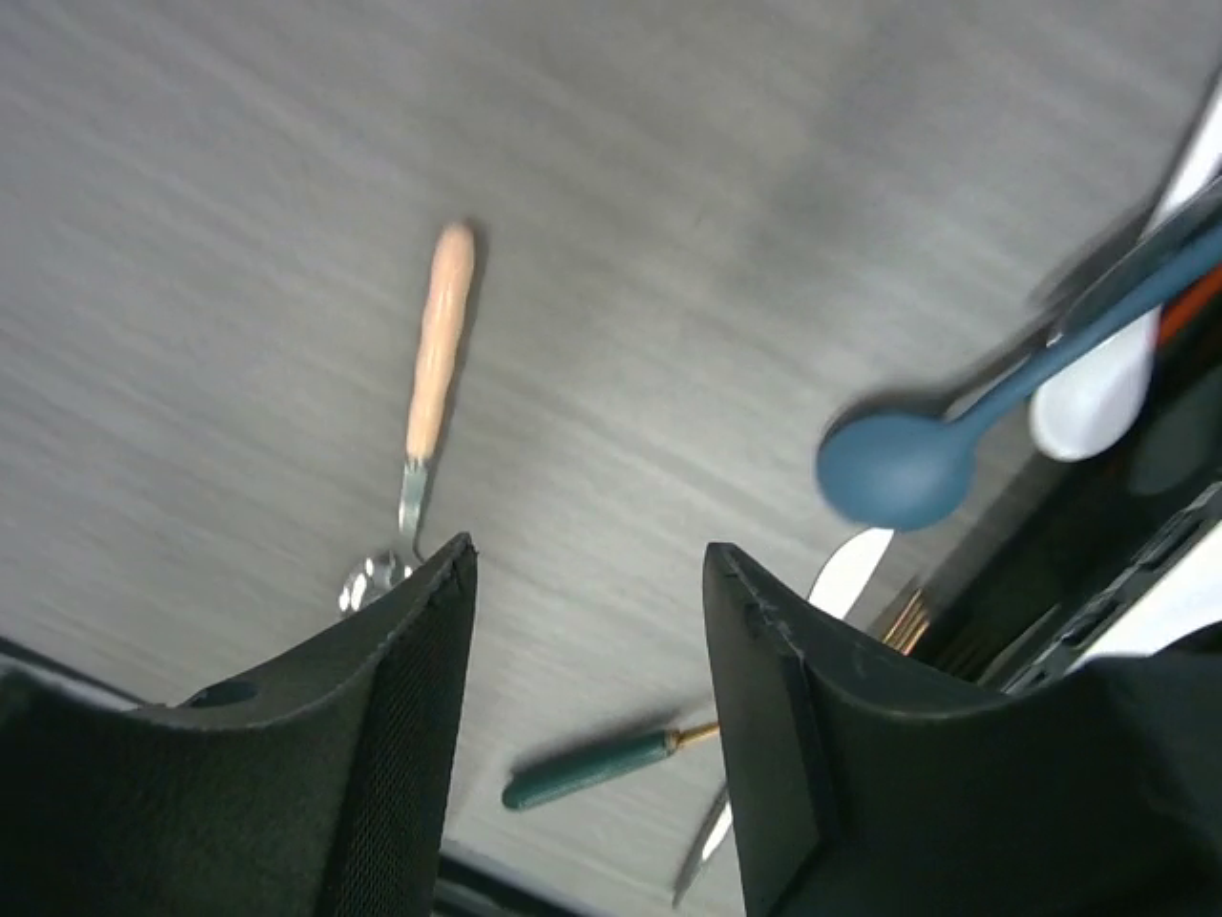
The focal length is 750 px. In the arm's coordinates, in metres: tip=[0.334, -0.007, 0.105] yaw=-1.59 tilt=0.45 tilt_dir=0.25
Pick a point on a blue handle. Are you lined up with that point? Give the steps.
Blue handle: at (1121, 316)
Where the gripper would land: (636, 398)
Error right in the picture ~ 0.125 m
Error up in the picture ~ 0.034 m
Picture right, in the arm's axes = (cos(yaw), sin(yaw)) = (cos(-1.59), sin(-1.59)) = (-0.019, -1.000)
Picture up, in the arm's axes = (-sin(yaw), cos(yaw)) = (1.000, -0.019)
Move = error right * picture right + error up * picture up = 0.125 * (-0.019, -1.000) + 0.034 * (1.000, -0.019) = (0.032, -0.126) m
New position = tip + move = (0.334, -0.007) + (0.032, -0.126) = (0.366, -0.133) m
Length of the move = sqrt(0.032**2 + (-0.126)**2) = 0.130 m
Lined up (within 0.02 m)? 0.130 >= 0.02, so no
